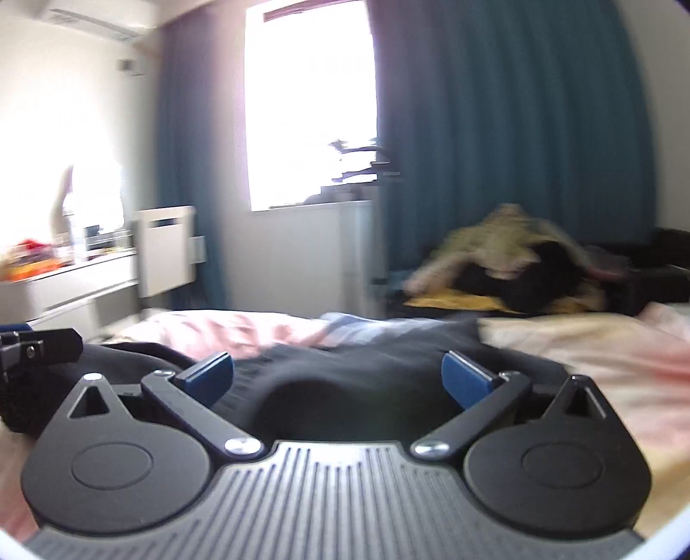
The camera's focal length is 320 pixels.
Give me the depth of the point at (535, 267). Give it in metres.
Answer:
0.947 m
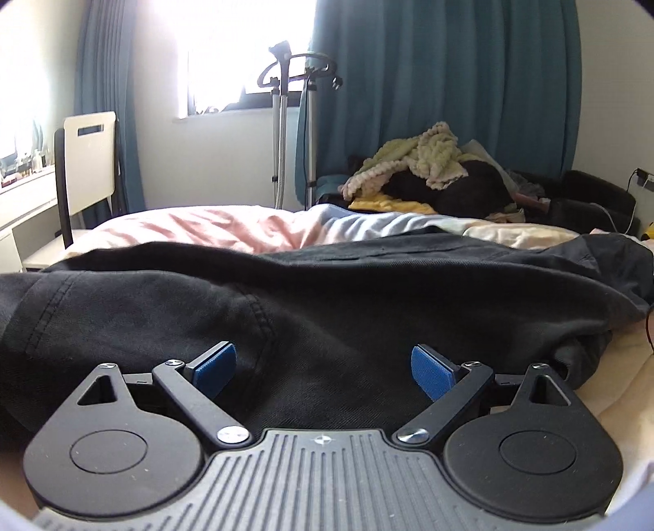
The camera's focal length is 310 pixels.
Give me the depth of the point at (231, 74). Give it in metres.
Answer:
1.354 m
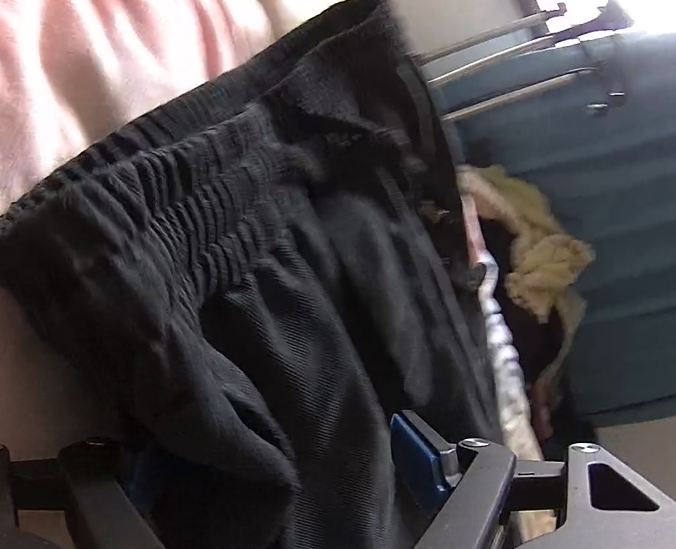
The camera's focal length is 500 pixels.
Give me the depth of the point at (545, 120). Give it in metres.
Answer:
1.456 m
